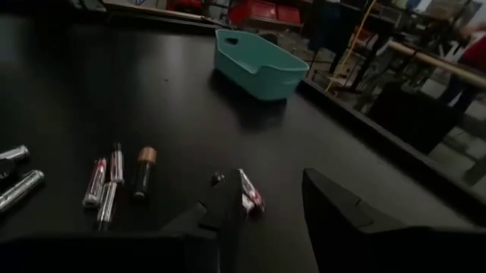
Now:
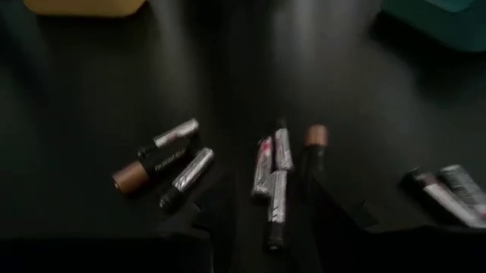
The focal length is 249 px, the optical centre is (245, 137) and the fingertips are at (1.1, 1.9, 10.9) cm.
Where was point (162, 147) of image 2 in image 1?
out of view
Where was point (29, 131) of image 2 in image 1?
out of view
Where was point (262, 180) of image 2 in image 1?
[94, 190]
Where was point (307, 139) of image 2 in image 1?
[138, 156]
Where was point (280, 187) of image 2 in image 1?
[110, 195]
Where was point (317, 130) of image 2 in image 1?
[147, 150]
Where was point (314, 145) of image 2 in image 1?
[144, 161]
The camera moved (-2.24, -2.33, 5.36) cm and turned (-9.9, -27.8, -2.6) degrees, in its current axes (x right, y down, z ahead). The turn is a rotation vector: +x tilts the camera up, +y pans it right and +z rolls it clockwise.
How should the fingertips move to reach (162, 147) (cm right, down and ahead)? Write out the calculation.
Same point in image 1: out of view, so can't triangulate
Depth by eye ~ 15.9 cm
Right of the camera = (x - centre x) * depth / focal length = (162 - 245) * 15.9 / 249 = -5.3 cm
Down from the camera = (y - centre y) * depth / focal length = (147 - 137) * 15.9 / 249 = 0.6 cm
From the fingertips = (right, down, depth) - fingertips = (-5.3, 0.6, 15.9) - (1.1, 1.9, 10.9) = (-6.4, -1.3, 5.0) cm
Between the fingers? no
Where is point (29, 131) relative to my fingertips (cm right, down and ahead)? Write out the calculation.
Same point in image 1: out of view, so can't triangulate
Depth by eye ~ 18.1 cm
Right of the camera ~ -15.9 cm
Down from the camera ~ -0.5 cm
From the fingertips = (right, down, depth) - fingertips = (-15.9, -0.5, 18.1) - (1.1, 1.9, 10.9) = (-17.0, -2.4, 7.2) cm
Between the fingers? no
